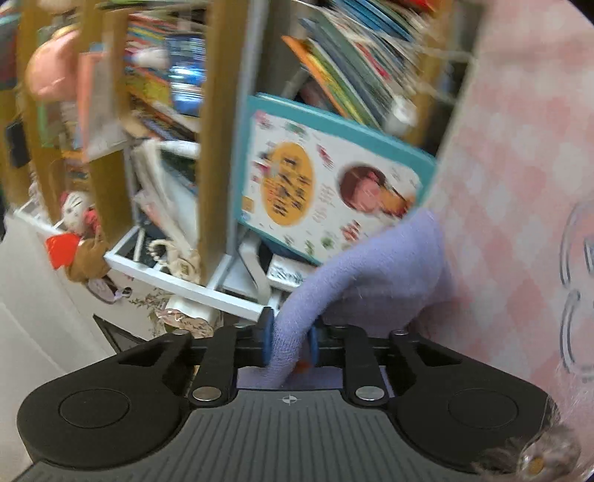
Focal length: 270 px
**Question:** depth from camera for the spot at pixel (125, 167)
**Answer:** About 585 millimetres

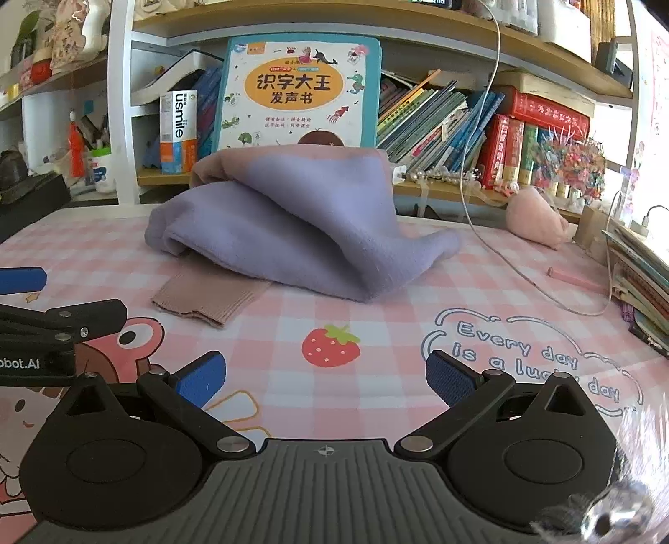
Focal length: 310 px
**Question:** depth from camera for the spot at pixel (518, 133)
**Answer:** About 485 millimetres

